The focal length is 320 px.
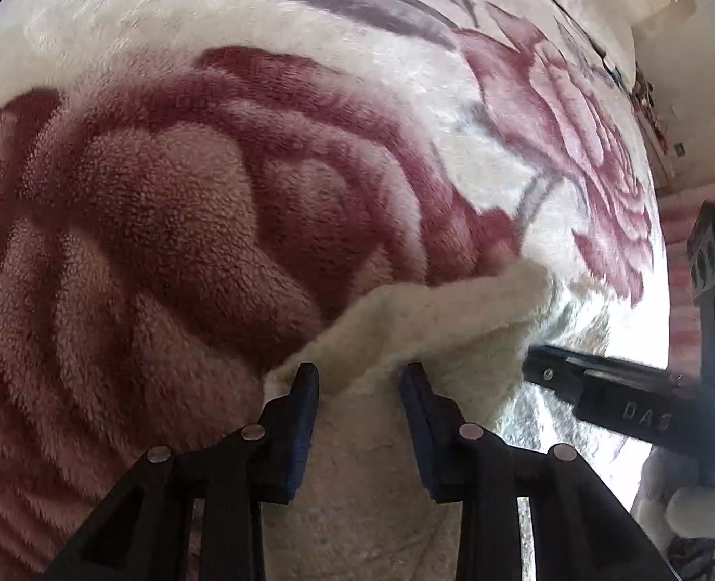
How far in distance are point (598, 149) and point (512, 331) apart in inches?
13.64

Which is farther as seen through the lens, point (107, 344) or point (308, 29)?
point (308, 29)

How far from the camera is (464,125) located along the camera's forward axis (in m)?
0.176

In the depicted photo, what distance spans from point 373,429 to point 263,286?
6.5cm

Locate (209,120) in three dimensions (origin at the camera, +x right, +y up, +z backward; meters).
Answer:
(-0.061, 0.069, -0.110)

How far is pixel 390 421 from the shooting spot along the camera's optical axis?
111 mm

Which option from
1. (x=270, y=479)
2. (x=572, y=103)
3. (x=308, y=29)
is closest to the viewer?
(x=270, y=479)

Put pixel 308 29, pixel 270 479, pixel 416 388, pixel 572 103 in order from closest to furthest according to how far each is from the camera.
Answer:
pixel 270 479, pixel 416 388, pixel 308 29, pixel 572 103

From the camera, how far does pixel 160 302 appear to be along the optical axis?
0.096 metres

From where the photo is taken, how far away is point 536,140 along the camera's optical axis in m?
0.215

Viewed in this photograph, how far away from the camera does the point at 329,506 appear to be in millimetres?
97

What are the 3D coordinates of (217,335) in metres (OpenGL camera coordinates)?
(-0.048, -0.015, -0.103)

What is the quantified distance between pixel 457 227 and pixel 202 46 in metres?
0.161

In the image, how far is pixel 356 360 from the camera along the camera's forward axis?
0.117 metres

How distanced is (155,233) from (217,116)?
2.19 inches

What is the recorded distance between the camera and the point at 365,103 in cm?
14.5

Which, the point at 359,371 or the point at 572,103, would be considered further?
the point at 572,103

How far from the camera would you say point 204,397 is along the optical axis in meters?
0.097

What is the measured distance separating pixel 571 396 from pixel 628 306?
0.263m

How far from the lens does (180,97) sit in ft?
0.343

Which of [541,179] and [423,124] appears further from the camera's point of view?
[541,179]

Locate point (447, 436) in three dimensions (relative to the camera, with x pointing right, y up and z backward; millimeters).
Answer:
(24, -39, -78)

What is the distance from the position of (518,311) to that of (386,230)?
66mm
